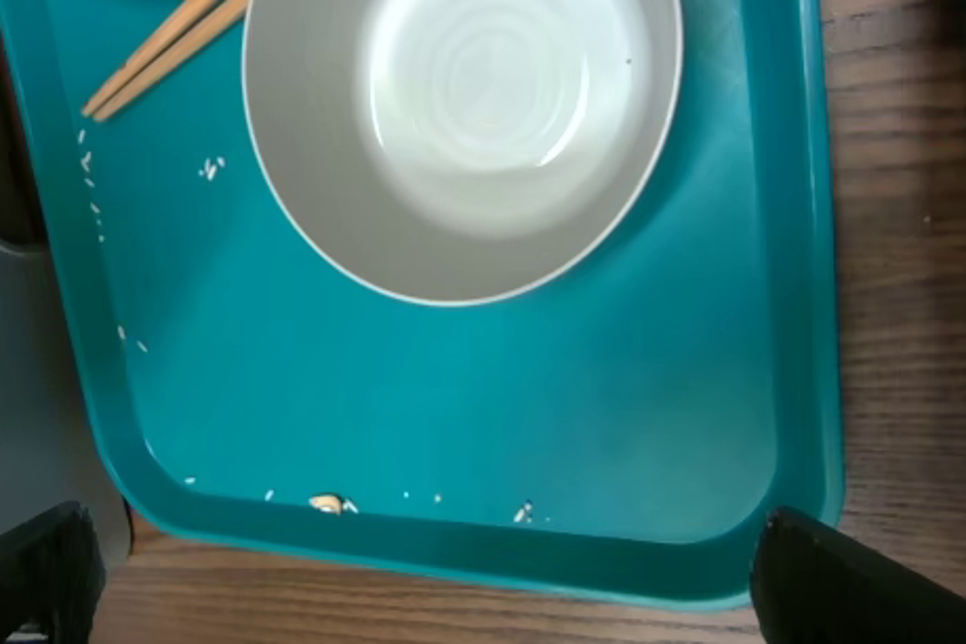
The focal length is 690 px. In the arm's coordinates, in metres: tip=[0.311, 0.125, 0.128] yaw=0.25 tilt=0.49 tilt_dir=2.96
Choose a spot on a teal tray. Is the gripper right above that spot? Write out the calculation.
Teal tray: at (619, 398)
Spot straight below the gripper: (611, 317)
Gap right in the image: about 0.004 m
Gap up in the image: about -0.026 m
Image right, in the arm's axes = (cos(yaw), sin(yaw)) = (cos(0.25), sin(0.25)) = (0.969, 0.247)
Image up, in the arm's axes = (-sin(yaw), cos(yaw)) = (-0.247, 0.969)
Move = gap right * image right + gap up * image up = 0.004 * (0.969, 0.247) + (-0.026) * (-0.247, 0.969) = (0.010, -0.024) m
Target = tip + move = (0.311, 0.125) + (0.010, -0.024) = (0.321, 0.101) m
Length of the move = sqrt(0.010^2 + (-0.024)^2) = 0.026 m
Lined up (within 0.02 m)? 0.026 >= 0.02, so no
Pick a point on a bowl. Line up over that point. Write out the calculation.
Bowl: at (464, 41)
Spot straight below the gripper: (611, 317)
Gap right in the image: about -0.049 m
Gap up in the image: about 0.083 m
Image right, in the arm's axes = (cos(yaw), sin(yaw)) = (cos(0.25), sin(0.25)) = (0.969, 0.247)
Image up, in the arm's axes = (-sin(yaw), cos(yaw)) = (-0.247, 0.969)
Move = gap right * image right + gap up * image up = -0.049 * (0.969, 0.247) + 0.083 * (-0.247, 0.969) = (-0.068, 0.068) m
Target = tip + move = (0.311, 0.125) + (-0.068, 0.068) = (0.243, 0.193) m
Length of the move = sqrt((-0.068)^2 + 0.068^2) = 0.096 m
Lined up before moving (within 0.02 m)? 0.096 >= 0.02, so no
